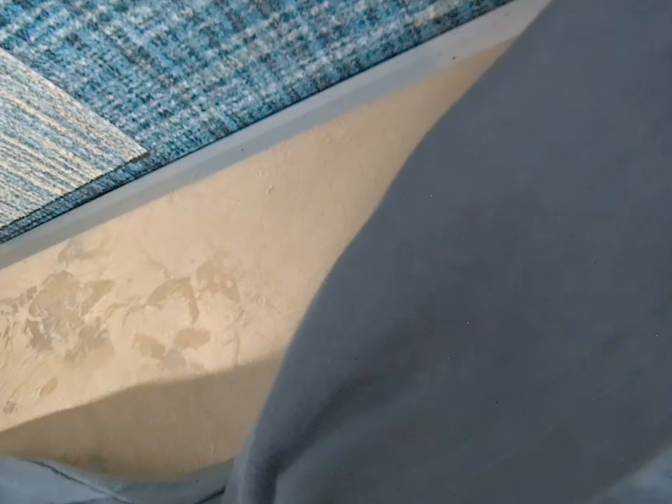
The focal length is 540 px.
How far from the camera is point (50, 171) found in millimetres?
282

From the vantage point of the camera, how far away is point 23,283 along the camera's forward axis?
11.15 inches

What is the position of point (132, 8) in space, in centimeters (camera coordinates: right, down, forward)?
(-7.6, -8.4, 20.6)

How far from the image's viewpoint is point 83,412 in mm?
245

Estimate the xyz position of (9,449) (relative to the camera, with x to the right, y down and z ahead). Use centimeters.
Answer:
(-16.8, 9.5, 25.9)

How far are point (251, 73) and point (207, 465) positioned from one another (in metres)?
0.160

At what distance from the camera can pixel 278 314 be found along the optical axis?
216 millimetres

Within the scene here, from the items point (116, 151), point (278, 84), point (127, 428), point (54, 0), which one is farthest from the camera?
point (116, 151)

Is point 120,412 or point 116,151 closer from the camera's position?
point 120,412

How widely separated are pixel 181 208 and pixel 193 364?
6.8cm

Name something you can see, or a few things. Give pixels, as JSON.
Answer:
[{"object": "grey t-shirt", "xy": [621, 331]}]

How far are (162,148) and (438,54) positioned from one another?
0.143 meters

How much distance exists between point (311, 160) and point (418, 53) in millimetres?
60

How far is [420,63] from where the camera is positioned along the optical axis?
0.740ft

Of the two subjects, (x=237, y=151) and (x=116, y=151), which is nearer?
(x=237, y=151)

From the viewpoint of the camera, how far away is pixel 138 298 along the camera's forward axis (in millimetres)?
248

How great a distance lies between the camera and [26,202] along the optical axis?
30.0cm

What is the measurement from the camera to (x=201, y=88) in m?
0.249
